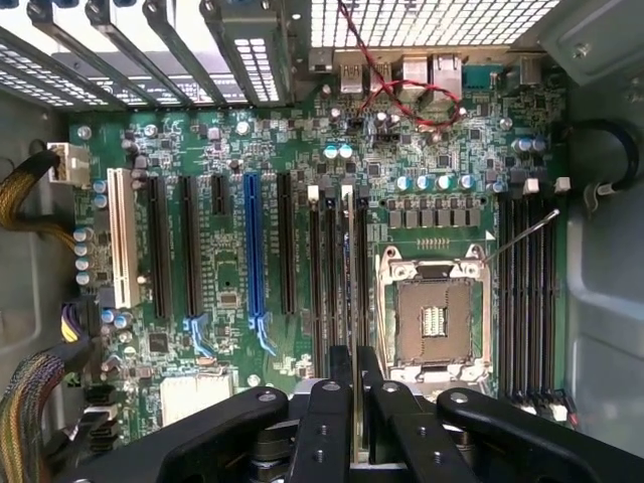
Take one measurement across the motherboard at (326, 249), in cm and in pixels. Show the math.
True size ≈ 31.7 cm
Opposite edges: (77, 273), (564, 227)
Size in the image = √((564 - 77)² + (273 - 227)²) = 489 px
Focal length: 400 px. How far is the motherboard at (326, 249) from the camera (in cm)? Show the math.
Depth = focal length · true size / size in the image = 400 · 31.7 / 489 = 25.9 cm
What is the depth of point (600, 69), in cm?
19.1
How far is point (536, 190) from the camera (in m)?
0.243
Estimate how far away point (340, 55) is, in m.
0.223
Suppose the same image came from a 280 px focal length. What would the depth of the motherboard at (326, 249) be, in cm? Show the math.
Depth = focal length · true size / size in the image = 280 · 31.7 / 489 = 18.2 cm
